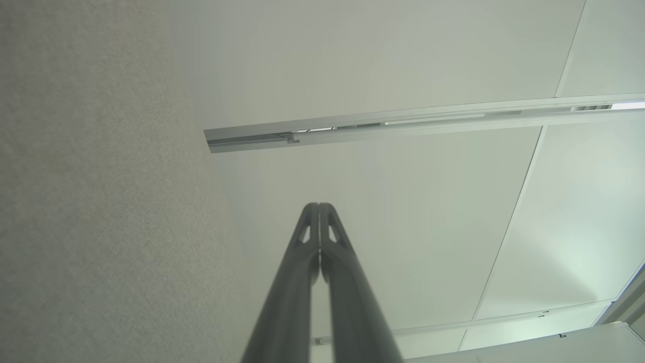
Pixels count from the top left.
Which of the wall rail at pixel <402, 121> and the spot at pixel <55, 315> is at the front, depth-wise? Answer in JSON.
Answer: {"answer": "spot at pixel <55, 315>"}
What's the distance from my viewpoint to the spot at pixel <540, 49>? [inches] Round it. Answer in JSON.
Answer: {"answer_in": 24}
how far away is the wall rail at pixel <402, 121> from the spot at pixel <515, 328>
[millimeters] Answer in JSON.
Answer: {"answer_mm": 1251}
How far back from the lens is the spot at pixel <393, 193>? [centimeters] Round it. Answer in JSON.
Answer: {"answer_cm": 79}
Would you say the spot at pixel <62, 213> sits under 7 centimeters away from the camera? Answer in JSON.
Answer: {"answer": false}
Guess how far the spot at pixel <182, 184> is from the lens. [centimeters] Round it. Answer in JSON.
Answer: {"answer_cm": 28}
